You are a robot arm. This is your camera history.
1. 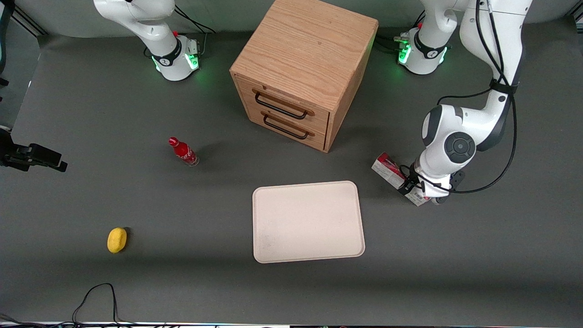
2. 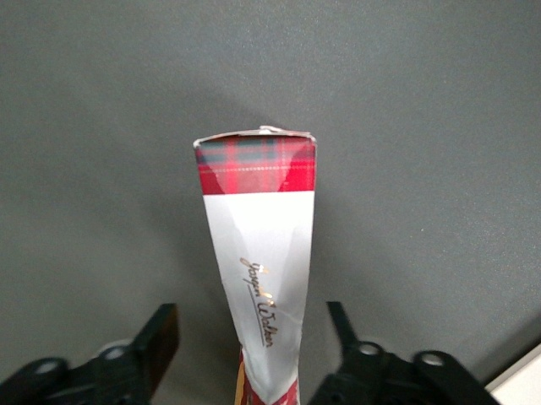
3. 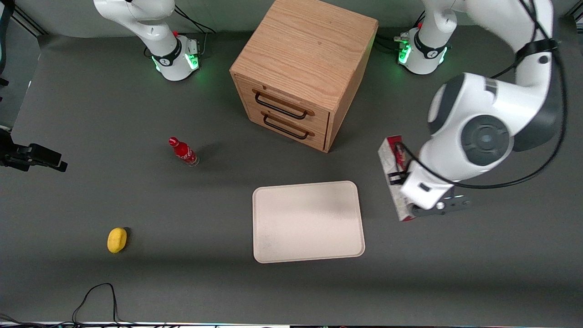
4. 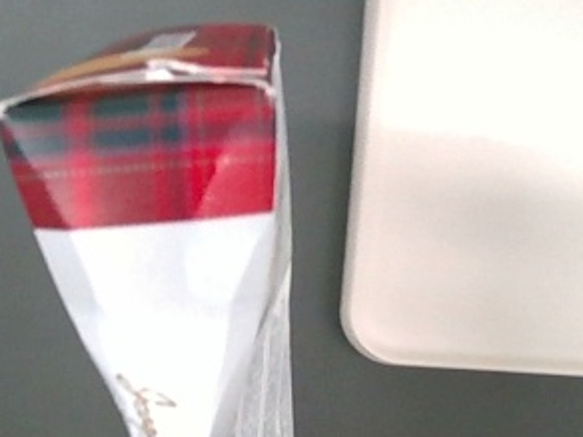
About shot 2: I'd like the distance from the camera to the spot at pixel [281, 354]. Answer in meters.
0.119 meters.
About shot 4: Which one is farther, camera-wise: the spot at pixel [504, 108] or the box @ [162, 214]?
The spot at pixel [504, 108].
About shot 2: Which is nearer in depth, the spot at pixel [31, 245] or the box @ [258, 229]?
The box @ [258, 229].
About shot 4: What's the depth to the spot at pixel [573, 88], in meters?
0.441 meters.
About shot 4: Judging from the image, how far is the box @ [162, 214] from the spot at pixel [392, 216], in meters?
0.342 meters.
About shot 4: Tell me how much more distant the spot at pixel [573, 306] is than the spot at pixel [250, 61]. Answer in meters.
0.344 meters.
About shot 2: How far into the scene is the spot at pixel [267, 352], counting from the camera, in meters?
0.118 meters.
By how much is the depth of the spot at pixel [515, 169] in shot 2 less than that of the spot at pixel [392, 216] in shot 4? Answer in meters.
0.254 meters.
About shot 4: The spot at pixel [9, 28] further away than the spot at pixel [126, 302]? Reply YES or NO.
YES.
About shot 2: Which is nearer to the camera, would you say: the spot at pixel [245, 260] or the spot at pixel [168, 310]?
The spot at pixel [245, 260].
